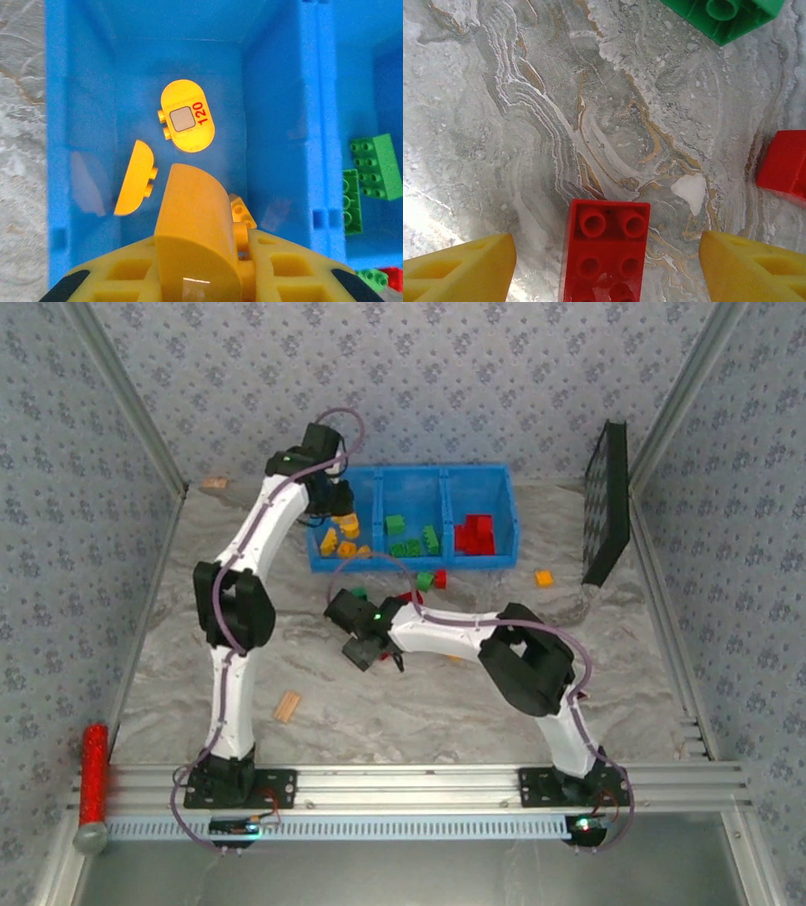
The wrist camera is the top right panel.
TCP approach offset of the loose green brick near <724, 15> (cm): 5
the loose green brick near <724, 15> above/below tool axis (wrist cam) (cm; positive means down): -8
